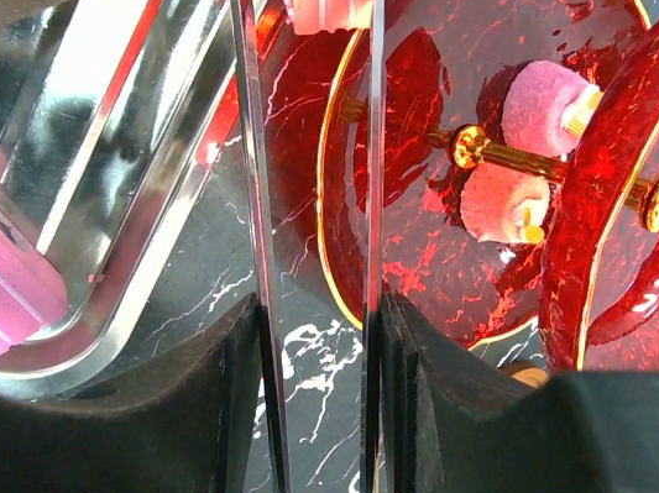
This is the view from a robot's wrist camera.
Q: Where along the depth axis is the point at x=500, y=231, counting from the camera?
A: Depth: 281 millimetres.
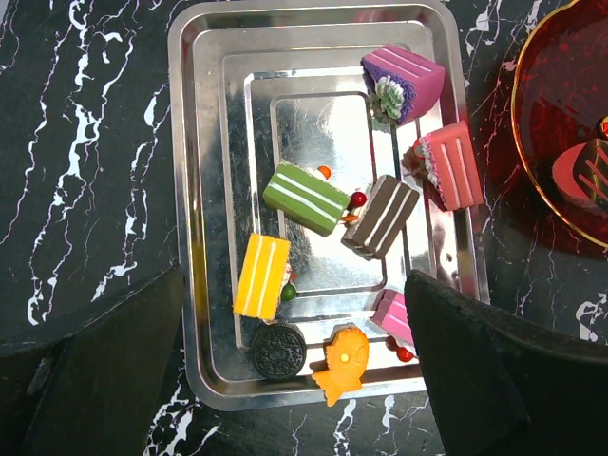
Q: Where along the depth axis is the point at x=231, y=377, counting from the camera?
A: Depth: 311 millimetres.
